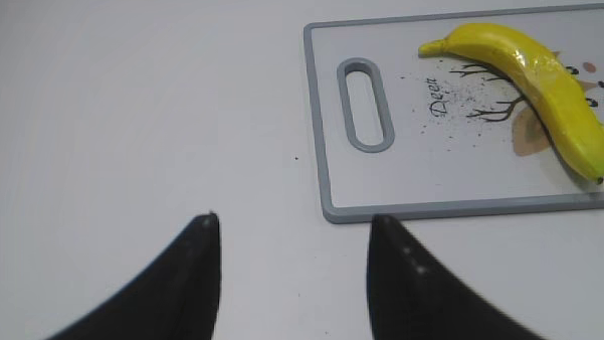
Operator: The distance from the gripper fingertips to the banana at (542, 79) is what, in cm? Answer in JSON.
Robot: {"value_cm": 36.7}
